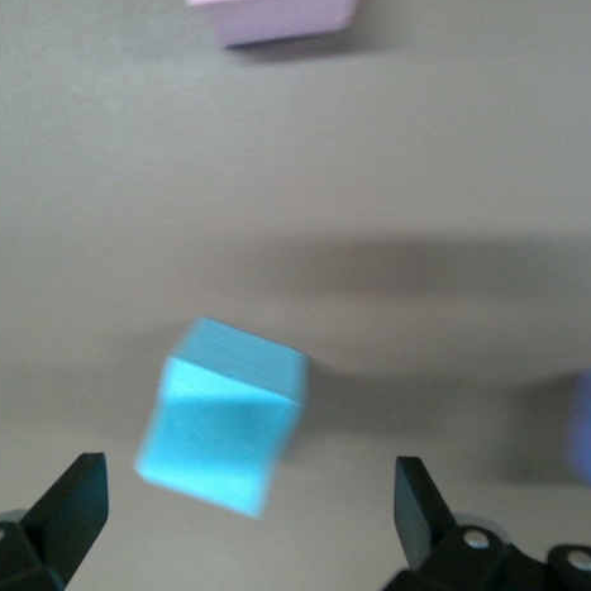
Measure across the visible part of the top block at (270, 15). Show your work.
True size ≈ 6.4 cm
Opposite edges: (206, 15), (353, 15)
Size in the image = 353 − 206 = 147 px
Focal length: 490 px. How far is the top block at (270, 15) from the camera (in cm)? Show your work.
Depth = focal length × true size / size in the image = 490 × 6.4 / 147 = 21.3 cm
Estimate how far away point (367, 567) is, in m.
0.310
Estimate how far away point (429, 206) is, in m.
0.252
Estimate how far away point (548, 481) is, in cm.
28.7
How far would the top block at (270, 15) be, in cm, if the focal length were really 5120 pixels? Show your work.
Depth = focal length × true size / size in the image = 5120 × 6.4 / 147 = 222.9 cm
